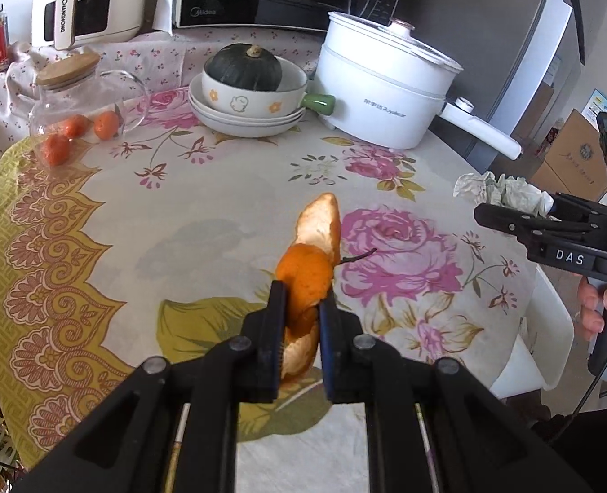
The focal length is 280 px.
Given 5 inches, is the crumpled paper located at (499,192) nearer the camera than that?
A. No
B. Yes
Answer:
A
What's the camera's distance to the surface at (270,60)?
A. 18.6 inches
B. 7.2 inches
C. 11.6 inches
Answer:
C
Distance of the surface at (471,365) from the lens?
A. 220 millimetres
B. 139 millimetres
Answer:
A
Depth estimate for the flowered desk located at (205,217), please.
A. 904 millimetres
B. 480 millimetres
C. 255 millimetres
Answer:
C
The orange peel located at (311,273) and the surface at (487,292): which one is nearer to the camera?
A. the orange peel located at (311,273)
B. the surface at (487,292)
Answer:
A
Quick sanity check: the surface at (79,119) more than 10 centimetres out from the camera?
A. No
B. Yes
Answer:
B
